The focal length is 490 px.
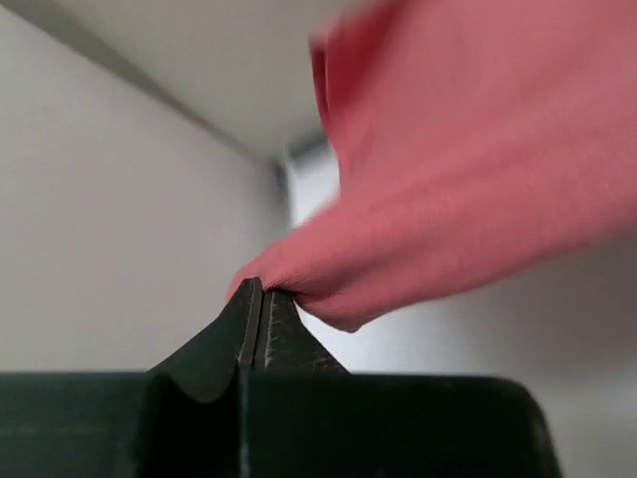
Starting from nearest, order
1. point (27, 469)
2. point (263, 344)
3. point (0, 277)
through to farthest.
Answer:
1. point (27, 469)
2. point (263, 344)
3. point (0, 277)

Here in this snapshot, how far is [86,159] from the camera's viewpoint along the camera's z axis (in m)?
0.468

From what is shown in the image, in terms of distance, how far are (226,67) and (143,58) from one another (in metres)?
0.096

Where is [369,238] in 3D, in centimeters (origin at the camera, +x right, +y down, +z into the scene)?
(1.3, 0.0, 13.1)

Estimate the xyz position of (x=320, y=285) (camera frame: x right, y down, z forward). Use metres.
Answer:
(0.000, 0.012, 0.131)

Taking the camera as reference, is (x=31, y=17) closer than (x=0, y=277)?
No

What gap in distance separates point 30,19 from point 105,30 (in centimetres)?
7.3

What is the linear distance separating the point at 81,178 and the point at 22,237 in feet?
0.295

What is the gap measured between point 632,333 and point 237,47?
0.474 metres

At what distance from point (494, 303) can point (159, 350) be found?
318mm

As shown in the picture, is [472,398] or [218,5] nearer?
[472,398]

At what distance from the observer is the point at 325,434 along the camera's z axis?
0.032 meters

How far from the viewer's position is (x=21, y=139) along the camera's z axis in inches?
16.42

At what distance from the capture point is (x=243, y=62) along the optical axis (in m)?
0.572

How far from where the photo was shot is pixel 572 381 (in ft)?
1.288

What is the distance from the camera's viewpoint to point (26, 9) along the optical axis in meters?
0.465

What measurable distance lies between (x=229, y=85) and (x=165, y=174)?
14.5 cm

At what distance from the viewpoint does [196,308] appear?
52.2 centimetres

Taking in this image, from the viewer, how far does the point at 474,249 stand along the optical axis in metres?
0.131

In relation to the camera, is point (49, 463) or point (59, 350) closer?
point (49, 463)

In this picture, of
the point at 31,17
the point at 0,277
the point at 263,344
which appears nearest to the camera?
the point at 263,344

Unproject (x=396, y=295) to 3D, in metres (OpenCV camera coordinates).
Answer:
(0.021, 0.015, 0.135)

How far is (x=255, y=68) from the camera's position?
1.914 ft
